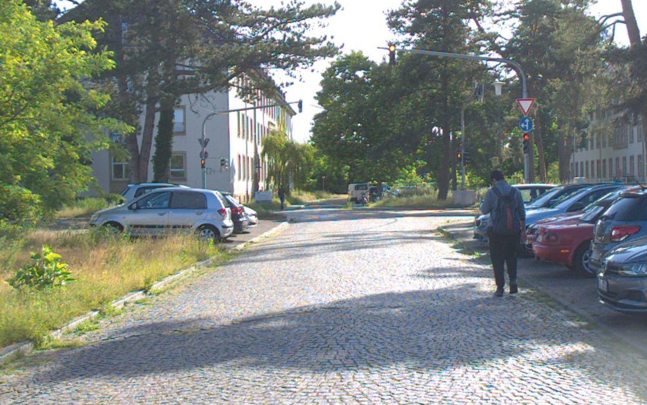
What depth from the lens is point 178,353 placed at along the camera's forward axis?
29.1 feet

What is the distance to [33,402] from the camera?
23.3ft

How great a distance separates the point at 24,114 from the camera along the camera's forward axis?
23.8 m

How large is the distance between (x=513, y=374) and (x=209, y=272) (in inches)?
449

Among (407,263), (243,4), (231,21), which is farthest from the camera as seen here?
(243,4)

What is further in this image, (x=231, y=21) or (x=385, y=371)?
(x=231, y=21)

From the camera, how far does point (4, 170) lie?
2407 centimetres

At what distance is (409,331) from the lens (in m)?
9.73

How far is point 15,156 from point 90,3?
21470 millimetres

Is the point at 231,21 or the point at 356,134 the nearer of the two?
the point at 231,21

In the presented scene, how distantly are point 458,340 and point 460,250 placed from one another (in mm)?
13876

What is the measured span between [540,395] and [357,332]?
3152 mm

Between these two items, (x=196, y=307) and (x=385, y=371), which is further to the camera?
(x=196, y=307)

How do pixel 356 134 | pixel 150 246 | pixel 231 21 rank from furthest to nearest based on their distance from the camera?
pixel 356 134 → pixel 231 21 → pixel 150 246

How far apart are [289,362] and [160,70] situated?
38.4 metres

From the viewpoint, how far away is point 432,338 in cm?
925

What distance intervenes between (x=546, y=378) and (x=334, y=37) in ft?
123

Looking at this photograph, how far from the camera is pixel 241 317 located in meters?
11.3

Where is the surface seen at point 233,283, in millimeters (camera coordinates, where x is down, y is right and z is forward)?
(1266, -1482, 15562)

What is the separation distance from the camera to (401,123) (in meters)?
68.1

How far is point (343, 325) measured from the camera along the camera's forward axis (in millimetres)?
10098

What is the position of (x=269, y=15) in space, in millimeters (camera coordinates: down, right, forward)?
(-8905, -2680, 46782)

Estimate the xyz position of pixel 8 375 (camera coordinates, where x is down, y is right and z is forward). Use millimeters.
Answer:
(1447, -2760, 8401)
